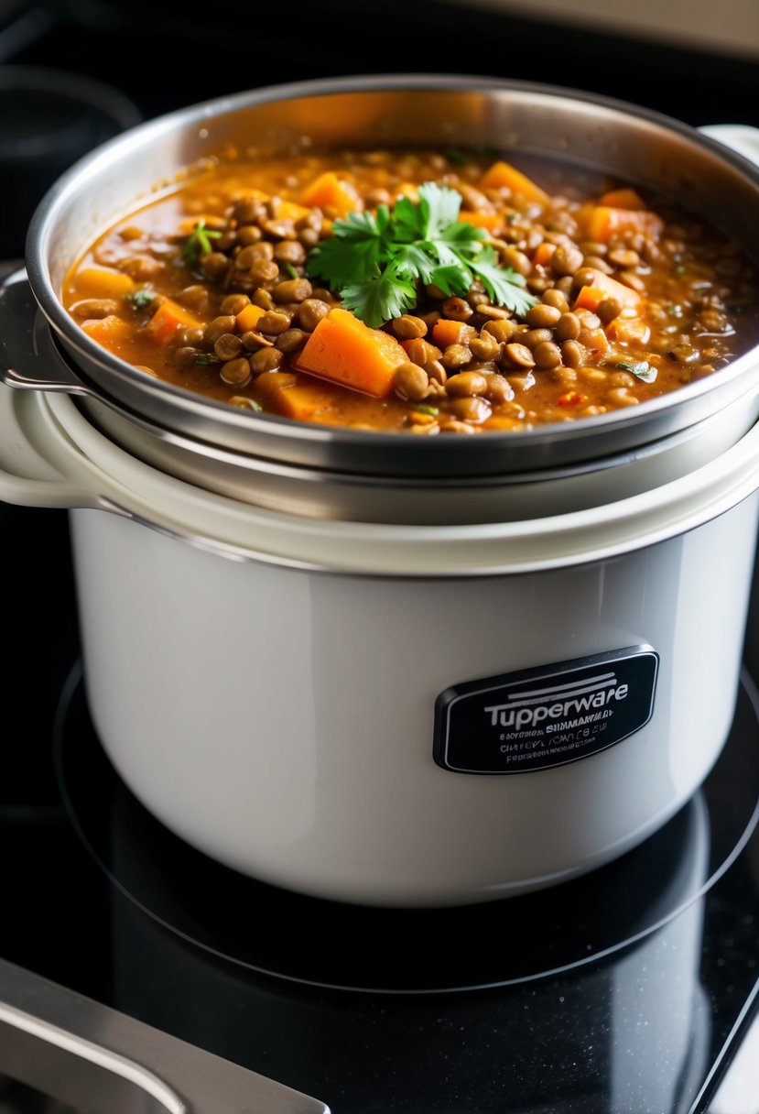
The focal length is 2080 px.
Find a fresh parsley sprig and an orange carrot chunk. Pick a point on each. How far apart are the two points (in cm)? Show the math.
Fresh parsley sprig: at (411, 257), depth: about 59.6 cm
Orange carrot chunk: at (352, 354), depth: about 56.4 cm
Difference across the image: about 3.5 cm
Depth difference = 59.6 - 56.4 = 3.2 cm
Total distance = sqrt(difference across the image^2 + depth difference^2) = sqrt(3.5^2 + 3.2^2) = 4.7 cm
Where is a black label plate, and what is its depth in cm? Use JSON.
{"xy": [545, 712], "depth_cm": 54.2}
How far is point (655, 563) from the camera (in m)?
0.541
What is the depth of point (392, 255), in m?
0.600
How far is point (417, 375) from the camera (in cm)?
55.5
